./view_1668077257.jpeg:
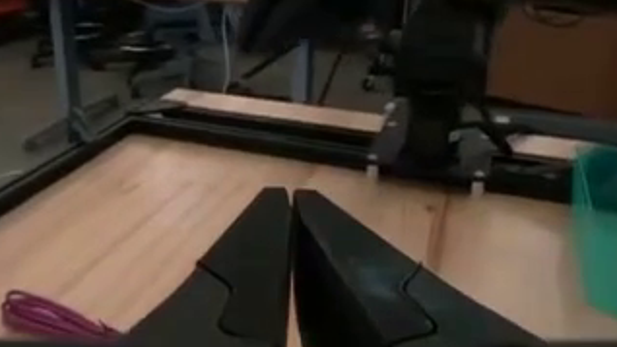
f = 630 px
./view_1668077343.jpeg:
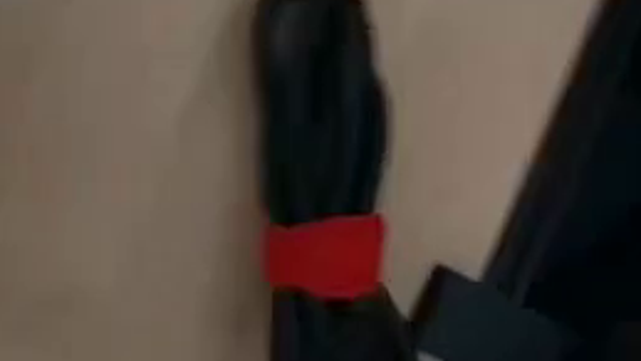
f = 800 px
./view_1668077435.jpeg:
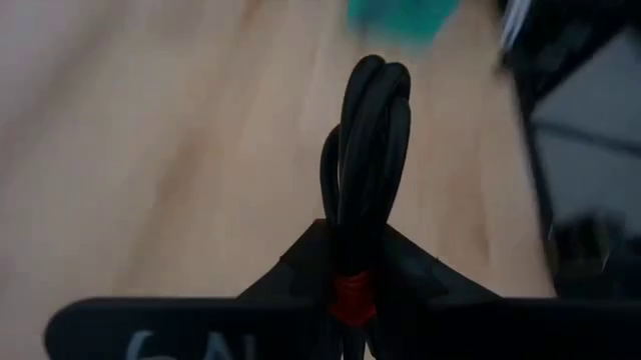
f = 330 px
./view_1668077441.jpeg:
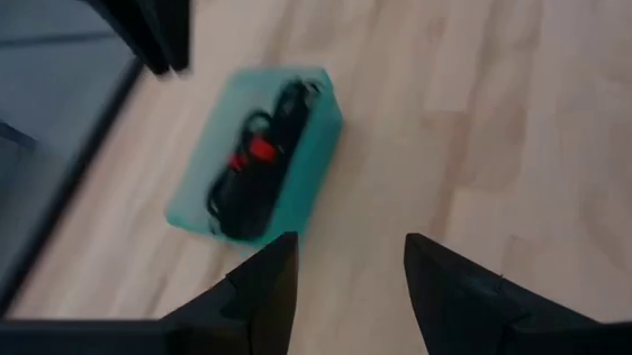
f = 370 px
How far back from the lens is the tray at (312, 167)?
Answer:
37.4 cm.
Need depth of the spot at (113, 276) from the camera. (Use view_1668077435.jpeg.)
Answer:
23.4 cm.
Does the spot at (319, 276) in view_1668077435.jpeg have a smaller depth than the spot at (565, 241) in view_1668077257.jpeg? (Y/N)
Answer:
Y.
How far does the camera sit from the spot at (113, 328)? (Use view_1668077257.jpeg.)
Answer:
46.7 cm.
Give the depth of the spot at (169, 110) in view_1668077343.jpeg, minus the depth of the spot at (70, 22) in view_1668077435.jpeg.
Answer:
-12.8 cm.
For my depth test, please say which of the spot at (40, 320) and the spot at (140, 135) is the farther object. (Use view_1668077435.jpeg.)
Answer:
The spot at (140, 135).
